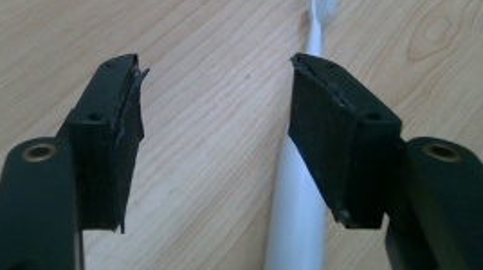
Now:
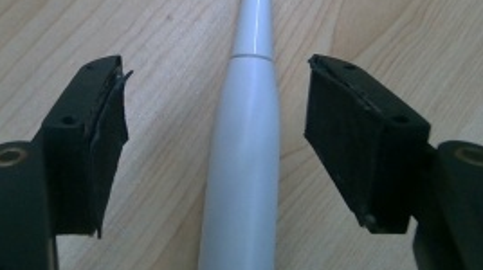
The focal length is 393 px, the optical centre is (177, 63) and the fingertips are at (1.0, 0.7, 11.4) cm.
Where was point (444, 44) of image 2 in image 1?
[446, 114]
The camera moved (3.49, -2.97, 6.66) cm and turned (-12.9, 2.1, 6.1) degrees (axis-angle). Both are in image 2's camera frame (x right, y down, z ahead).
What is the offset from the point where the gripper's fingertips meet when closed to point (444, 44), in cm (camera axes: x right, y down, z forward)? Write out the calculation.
Match in image 1: (446, 114)
Lens distortion: small
Corrected for the turn = (446, 114) rotated by (12.9, -2.1, -6.1) degrees = (426, -2)
Shift in y = -2 - 44 = -46 px
Pixels from centre = -2 - 63 = -65 px
Depth = (focal length · move down - pixels from centre · move ahead) / shift = (393 · (-2.97) - (-65) · 6.66) / (-46) = (-1167.21 - (-432.9)) / (-46) = -734.31 / (-46) = 16.0 cm
Right of the camera = (x - centre x) · depth / focal length = (444 - 177) · 16.0 / 393 = 10.9 cm
Down from the camera = (y - centre y) · depth / focal length = (44 - 63) · 16.0 / 393 = -0.8 cm
From the fingertips = (right, down, depth) - fingertips = (10.9, -0.8, 16.0) - (1.0, 0.7, 11.4) = (9.9, -1.5, 4.6) cm
Is that point where the fingertips would close? no
